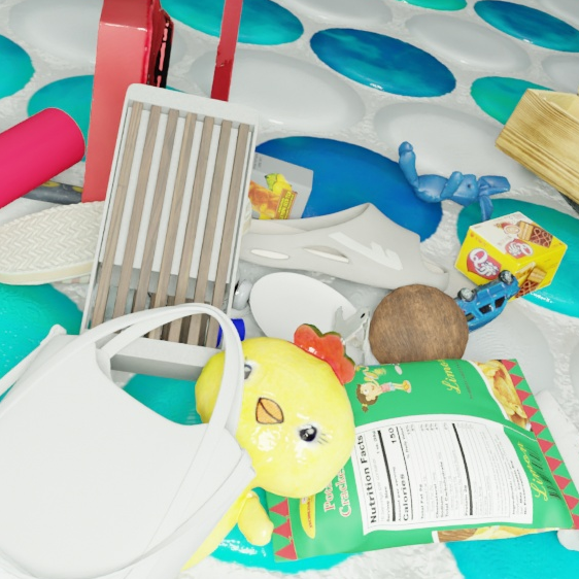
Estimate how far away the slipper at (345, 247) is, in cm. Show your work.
Opposite edges: (243, 235), (450, 273)
Actual span across the view ~ 23.4 cm
Span in the image = sqrt((450 - 243)**2 + (273 - 235)**2) = 210 px
Focal length ~ 950 px
Distance from the camera = focal length * actual span / span in the image = 950 * 23.4 / 210 = 105.9 cm
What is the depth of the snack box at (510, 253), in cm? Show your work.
Opposite edges: (466, 233), (555, 273)
Actual span across the view ~ 11.9 cm
Span in the image = sqrt((555 - 466)**2 + (273 - 233)**2) = 98 px
Distance from the camera = focal length * actual span / span in the image = 950 * 11.9 / 98 = 115.4 cm
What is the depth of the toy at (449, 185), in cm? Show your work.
Opposite edges: (398, 149), (509, 189)
Actual span across the view ~ 15.8 cm
Span in the image = sqrt((509 - 398)**2 + (189 - 149)**2) = 118 px
Distance from the camera = focal length * actual span / span in the image = 950 * 15.8 / 118 = 127.2 cm
